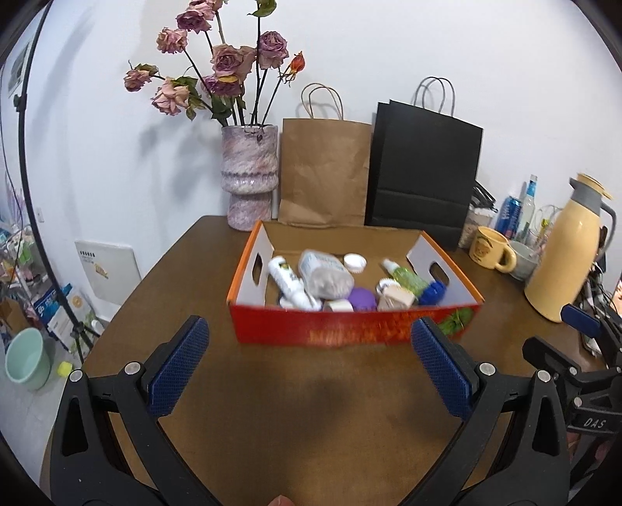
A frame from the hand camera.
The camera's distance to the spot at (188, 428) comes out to 160mm.
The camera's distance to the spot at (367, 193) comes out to 536mm.
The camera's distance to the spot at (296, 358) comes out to 258mm.
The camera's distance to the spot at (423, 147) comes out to 439mm.
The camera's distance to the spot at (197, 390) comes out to 201mm.
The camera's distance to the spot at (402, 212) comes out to 504mm.
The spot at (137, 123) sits 498mm from the camera.
